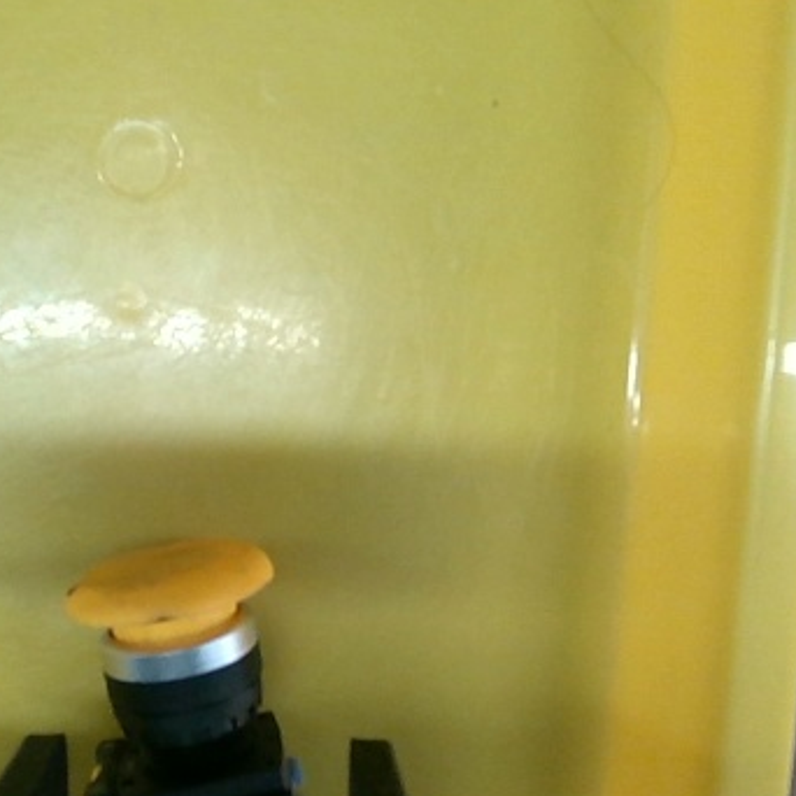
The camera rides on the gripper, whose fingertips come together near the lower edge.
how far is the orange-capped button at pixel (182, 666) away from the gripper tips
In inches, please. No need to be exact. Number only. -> 1
